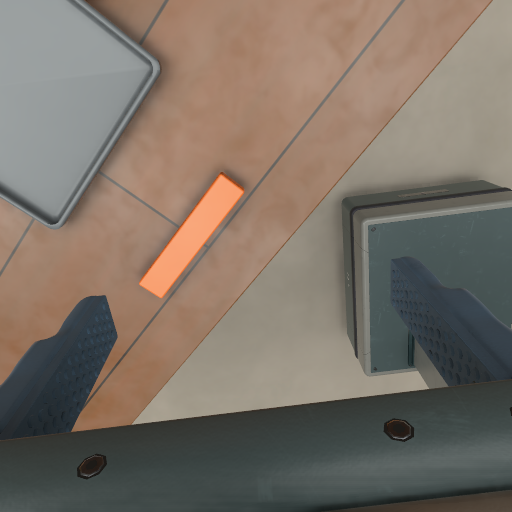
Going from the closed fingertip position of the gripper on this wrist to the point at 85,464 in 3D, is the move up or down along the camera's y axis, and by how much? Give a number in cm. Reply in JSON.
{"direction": "down", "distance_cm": 1.7}

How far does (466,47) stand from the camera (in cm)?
110.5

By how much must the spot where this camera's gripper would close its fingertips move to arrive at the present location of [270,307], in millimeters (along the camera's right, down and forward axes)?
(51, 157, 1224)

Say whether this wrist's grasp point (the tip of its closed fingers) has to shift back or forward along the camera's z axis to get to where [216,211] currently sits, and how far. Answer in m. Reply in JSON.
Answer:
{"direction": "forward", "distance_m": 0.192}

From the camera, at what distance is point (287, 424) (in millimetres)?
70

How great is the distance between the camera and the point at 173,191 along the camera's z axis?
361 millimetres

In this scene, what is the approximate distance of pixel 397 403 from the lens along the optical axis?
0.07 metres

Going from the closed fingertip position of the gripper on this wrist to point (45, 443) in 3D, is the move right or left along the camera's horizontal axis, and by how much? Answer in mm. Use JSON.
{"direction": "left", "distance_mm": 35}

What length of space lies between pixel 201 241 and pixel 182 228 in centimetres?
2.0

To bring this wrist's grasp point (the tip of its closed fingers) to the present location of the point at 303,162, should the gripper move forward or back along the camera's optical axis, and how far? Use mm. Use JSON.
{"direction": "forward", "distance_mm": 191}

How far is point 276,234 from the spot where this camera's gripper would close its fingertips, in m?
0.22

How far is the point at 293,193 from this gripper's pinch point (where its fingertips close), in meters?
0.22

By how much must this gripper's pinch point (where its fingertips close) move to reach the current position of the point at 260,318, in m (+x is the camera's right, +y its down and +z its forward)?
(0.018, 0.197, 1.239)

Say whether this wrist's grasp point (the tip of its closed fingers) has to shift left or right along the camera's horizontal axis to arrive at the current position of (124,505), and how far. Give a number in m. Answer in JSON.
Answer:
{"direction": "left", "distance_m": 0.017}

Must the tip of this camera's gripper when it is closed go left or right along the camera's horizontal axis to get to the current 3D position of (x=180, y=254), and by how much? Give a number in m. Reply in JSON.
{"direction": "left", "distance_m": 0.066}

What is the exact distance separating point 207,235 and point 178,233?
2.6 centimetres

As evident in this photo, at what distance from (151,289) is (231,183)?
0.410 ft

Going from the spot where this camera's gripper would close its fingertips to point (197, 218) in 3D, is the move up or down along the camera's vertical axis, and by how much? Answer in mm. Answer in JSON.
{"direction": "up", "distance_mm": 50}

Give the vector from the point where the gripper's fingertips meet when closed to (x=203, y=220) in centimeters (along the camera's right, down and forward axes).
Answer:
(-4.4, -4.8, 19.5)

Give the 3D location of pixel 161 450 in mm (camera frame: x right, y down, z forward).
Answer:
(-16, 32, 68)
